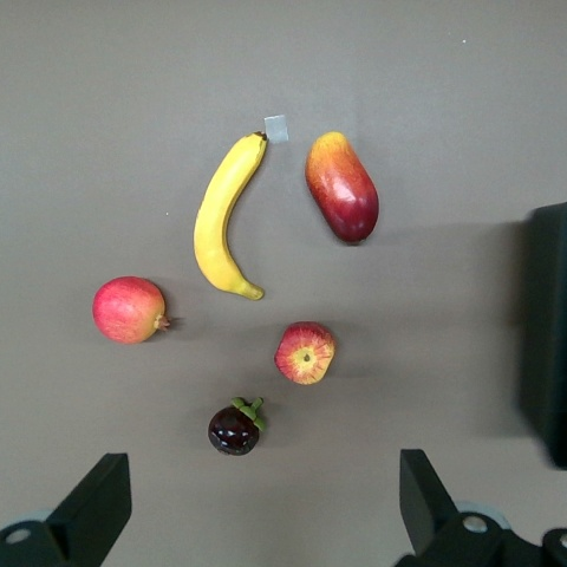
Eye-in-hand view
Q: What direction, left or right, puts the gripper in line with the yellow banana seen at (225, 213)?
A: The yellow banana seen at (225, 213)? left.
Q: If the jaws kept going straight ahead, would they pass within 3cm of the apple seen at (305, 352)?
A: no
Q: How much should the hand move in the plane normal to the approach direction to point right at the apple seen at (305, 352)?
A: Shift 0.8in right and 1.5in down.
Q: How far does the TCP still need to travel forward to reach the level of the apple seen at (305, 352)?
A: Roughly 13.3in.
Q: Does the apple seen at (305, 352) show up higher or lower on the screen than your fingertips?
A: The apple seen at (305, 352) is higher in the image.
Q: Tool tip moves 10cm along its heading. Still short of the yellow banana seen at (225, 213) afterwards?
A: yes
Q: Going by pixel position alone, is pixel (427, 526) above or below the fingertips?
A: In the image, pixel (427, 526) is below the fingertips.
